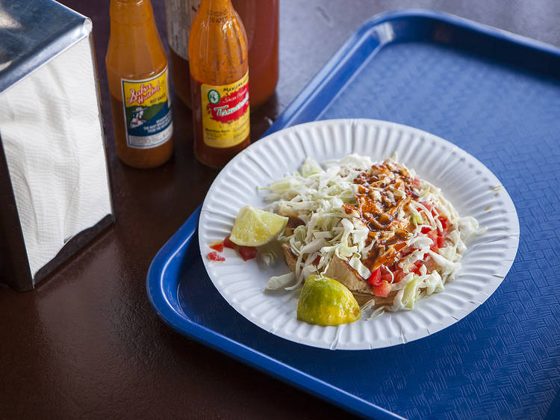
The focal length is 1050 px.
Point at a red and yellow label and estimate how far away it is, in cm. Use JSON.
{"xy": [225, 113], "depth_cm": 81.1}
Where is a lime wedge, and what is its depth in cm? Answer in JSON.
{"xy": [256, 227], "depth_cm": 76.7}
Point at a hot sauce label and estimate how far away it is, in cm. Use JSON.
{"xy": [147, 111], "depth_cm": 80.3}
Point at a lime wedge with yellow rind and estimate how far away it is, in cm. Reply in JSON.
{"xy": [326, 303], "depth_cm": 71.0}
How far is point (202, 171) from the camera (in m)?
0.867
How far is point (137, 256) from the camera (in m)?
0.799
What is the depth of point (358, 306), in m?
0.728
